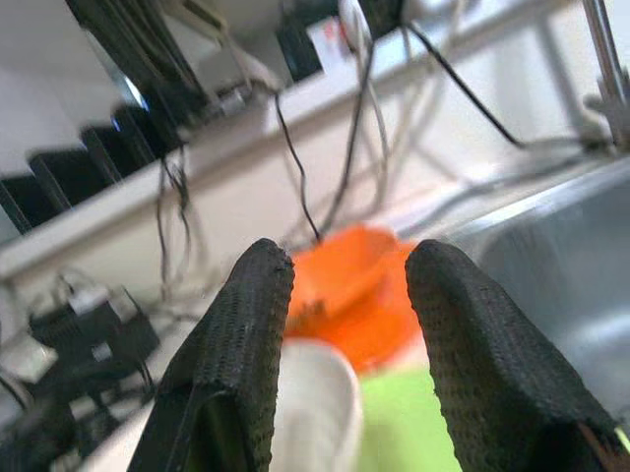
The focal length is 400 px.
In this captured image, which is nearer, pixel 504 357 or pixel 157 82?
pixel 504 357

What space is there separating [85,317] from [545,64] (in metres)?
0.693

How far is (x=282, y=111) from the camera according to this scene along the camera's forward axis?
0.508 m

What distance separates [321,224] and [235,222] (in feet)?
0.425

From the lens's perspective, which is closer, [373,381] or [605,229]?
[373,381]

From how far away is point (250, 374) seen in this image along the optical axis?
0.202ft

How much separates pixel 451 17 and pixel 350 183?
0.769ft

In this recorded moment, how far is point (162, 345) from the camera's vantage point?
0.602m

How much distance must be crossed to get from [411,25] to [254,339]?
0.492 m

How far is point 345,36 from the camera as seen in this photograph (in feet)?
1.725

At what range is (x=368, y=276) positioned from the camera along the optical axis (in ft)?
1.049

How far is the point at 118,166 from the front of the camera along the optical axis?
620 mm

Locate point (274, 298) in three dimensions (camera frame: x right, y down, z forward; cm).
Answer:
(-0.9, 1.2, 8.0)

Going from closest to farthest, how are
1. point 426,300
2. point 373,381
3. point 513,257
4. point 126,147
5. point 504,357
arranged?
point 504,357 → point 426,300 → point 373,381 → point 513,257 → point 126,147

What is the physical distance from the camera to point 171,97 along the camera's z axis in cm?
57.1

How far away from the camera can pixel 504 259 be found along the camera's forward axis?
42.6cm

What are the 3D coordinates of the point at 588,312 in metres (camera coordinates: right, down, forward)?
(0.310, 0.085, 0.446)

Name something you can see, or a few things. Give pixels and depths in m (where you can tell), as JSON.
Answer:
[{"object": "white bowl", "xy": [315, 419], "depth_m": 0.216}, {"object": "green plate", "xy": [409, 439]}, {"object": "orange bowl", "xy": [345, 284]}]
